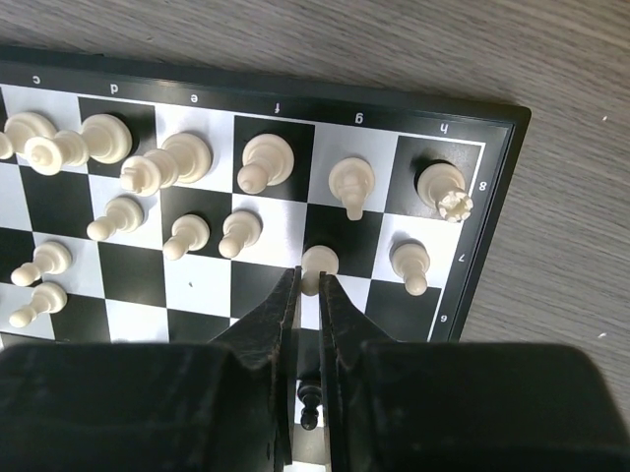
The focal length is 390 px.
If you stood in front of the camera facing into its lens, which hand would be on the side of the white pawn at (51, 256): left or right?
Right
To close the horizontal gap between the white pawn and the gripper by moving only the white pawn, should it be shifted left or right?
Right
